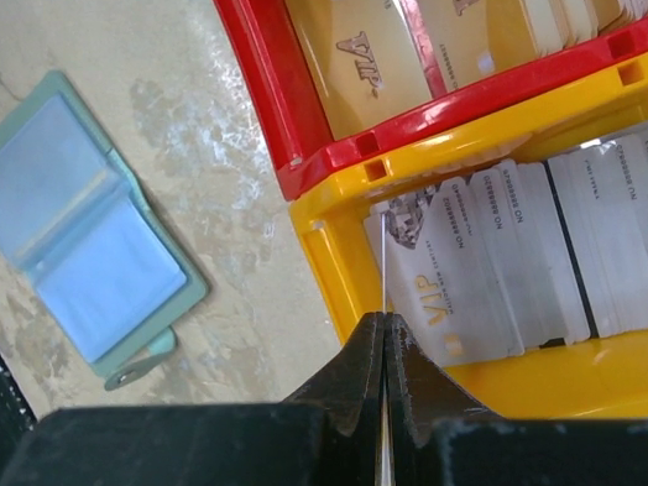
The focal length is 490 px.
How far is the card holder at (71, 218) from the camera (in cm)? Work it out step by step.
True size ≈ 17.2 cm
Edges: (3, 122), (167, 354)
Size in pixels = √((167 - 3)² + (354 - 122)²) = 284 px
Depth = focal length · true size / size in pixels = 490 · 17.2 / 284 = 29.7 cm
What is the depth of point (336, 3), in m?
0.241
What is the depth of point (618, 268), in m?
0.218
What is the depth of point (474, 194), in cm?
22.4
